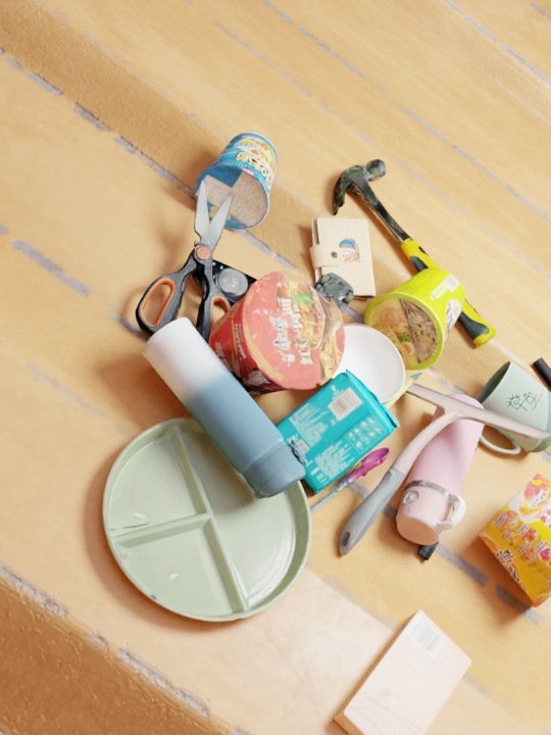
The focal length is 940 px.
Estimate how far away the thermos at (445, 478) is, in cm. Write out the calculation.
Opposite edges: (459, 419), (420, 551)
Actual size across the line of sight ≈ 16.7 cm
Apparent size = sqrt((459 - 420)^2 + (551 - 419)^2) = 138 px
Depth = focal length * actual size / apparent size = 940 * 16.7 / 138 = 113.8 cm
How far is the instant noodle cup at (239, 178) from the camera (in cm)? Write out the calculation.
Opposite edges: (240, 133), (239, 229)
Actual size across the line of sight ≈ 12.6 cm
Apparent size = sqrt((240 - 239)^2 + (229 - 133)^2) = 96 px
Depth = focal length * actual size / apparent size = 940 * 12.6 / 96 = 123.4 cm
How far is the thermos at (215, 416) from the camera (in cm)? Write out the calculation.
Opposite edges: (159, 328), (288, 488)
Actual size across the line of sight ≈ 22.3 cm
Apparent size = sqrt((288 - 159)^2 + (488 - 328)^2) = 206 px
Depth = focal length * actual size / apparent size = 940 * 22.3 / 206 = 101.8 cm
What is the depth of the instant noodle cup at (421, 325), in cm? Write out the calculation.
Opposite edges: (392, 343), (459, 282)
Actual size across the line of sight ≈ 12.1 cm
Apparent size = sqrt((459 - 392)^2 + (343 - 282)^2) = 91 px
Depth = focal length * actual size / apparent size = 940 * 12.1 / 91 = 125.0 cm
